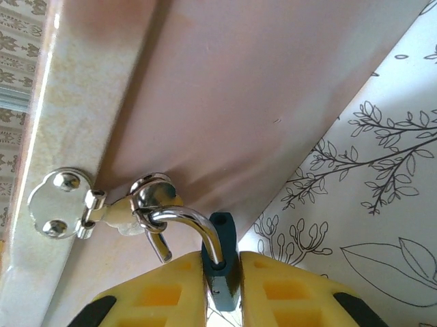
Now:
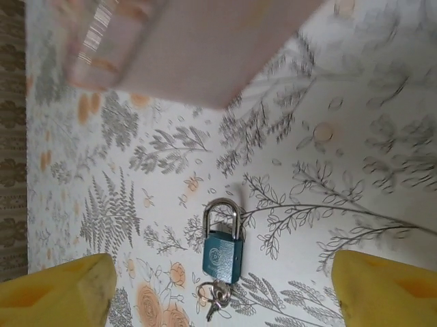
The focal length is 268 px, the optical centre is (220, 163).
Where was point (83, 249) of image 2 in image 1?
out of view
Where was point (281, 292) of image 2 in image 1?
out of view
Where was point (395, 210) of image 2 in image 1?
out of view
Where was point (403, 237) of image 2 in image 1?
out of view
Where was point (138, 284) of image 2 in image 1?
out of view
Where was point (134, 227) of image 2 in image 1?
out of view
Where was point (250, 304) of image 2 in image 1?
out of view
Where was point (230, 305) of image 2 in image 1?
out of view
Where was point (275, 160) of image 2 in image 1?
out of view
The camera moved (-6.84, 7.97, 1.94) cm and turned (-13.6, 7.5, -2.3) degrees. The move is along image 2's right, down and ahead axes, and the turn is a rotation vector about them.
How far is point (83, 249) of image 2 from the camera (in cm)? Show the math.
In image 1: out of view, so can't triangulate
Depth ≈ 33.3 cm
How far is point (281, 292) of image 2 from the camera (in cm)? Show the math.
In image 1: out of view, so can't triangulate
Depth ≈ 13.5 cm
